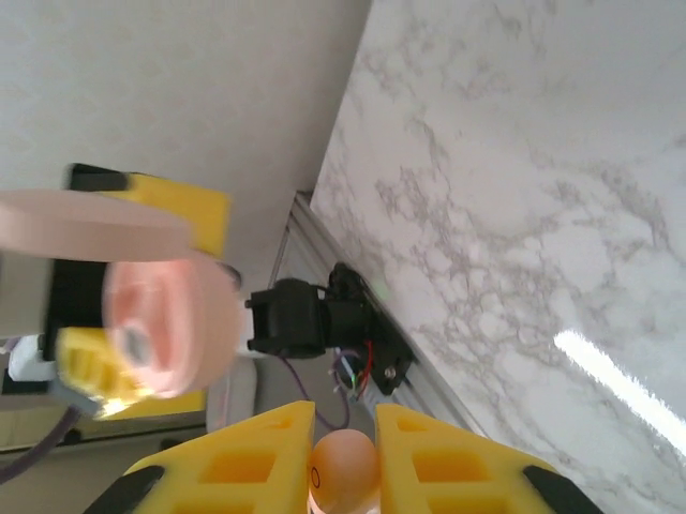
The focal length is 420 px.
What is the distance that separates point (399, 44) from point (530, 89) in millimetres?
226

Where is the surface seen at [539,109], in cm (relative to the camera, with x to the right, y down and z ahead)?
(16.3, -12.3, 34.7)

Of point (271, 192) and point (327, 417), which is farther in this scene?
point (271, 192)

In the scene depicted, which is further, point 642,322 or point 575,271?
point 575,271

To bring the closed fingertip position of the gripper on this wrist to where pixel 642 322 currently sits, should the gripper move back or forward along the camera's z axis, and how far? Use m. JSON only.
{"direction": "forward", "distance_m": 0.179}

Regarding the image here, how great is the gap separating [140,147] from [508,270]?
538 millimetres

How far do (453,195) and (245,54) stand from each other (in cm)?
38.9

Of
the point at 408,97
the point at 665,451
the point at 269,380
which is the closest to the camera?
the point at 665,451

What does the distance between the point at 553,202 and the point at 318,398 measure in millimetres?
466

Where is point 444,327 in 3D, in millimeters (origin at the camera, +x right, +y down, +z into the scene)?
(102, 72, 430)

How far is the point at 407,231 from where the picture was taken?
48.9 centimetres

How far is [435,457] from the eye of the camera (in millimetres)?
70

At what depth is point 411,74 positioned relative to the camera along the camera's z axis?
0.498 m

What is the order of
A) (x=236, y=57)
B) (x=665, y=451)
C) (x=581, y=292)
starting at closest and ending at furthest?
(x=665, y=451), (x=581, y=292), (x=236, y=57)

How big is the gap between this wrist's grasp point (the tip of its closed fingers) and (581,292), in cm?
27.7

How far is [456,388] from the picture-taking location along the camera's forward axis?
0.411 meters

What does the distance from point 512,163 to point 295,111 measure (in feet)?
1.386

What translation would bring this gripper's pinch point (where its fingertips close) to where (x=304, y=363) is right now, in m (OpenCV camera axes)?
(-0.068, 0.143, 0.609)

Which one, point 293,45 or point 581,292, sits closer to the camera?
point 581,292

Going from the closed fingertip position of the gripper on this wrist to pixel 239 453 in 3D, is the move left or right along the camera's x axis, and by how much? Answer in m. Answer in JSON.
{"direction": "left", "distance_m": 0.019}

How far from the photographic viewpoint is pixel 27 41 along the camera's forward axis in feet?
1.624

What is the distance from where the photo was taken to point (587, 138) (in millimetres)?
311

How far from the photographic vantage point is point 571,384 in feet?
1.021

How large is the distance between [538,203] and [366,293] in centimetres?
26.2

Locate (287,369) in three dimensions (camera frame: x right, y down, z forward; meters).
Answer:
(-0.104, 0.206, 0.762)

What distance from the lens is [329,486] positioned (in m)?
0.083

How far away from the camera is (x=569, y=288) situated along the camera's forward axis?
1.040 feet
